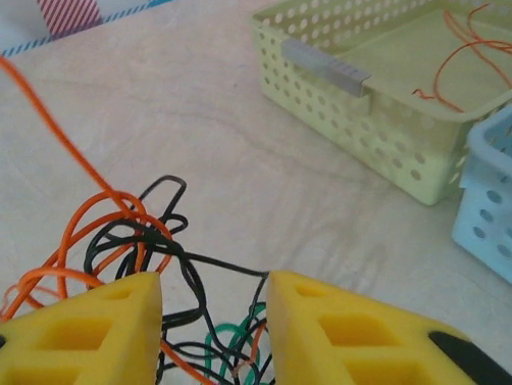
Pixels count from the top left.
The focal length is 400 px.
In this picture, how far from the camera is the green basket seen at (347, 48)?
436 mm
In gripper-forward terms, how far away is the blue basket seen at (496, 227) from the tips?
102 mm
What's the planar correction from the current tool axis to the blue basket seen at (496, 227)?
151 mm to the right, then 61 mm down
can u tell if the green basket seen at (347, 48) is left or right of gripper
Right
